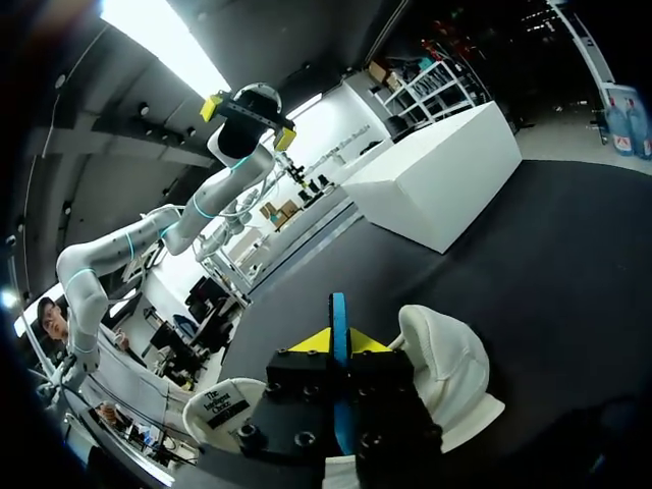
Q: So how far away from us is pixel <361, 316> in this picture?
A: The camera depth at pixel <361, 316> is 334 millimeters.
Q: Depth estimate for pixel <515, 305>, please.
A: Looking through the camera, pixel <515, 305> is about 160 millimeters away.
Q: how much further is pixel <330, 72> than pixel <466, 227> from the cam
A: Relative to pixel <466, 227>, pixel <330, 72> is further back by 3418 millimeters.
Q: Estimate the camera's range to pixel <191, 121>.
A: Pixel <191, 121> has a depth from the camera of 2501 millimeters.
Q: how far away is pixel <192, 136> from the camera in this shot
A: From the viewpoint of this photo, pixel <192, 136> is 2819 millimeters away.
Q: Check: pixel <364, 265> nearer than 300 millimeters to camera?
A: No
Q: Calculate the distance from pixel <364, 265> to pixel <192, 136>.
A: Measured point to point, pixel <364, 265> and pixel <192, 136> are 4259 millimeters apart.
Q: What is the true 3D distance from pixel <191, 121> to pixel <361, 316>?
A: The straight-line distance between pixel <191, 121> and pixel <361, 316> is 4128 millimeters.
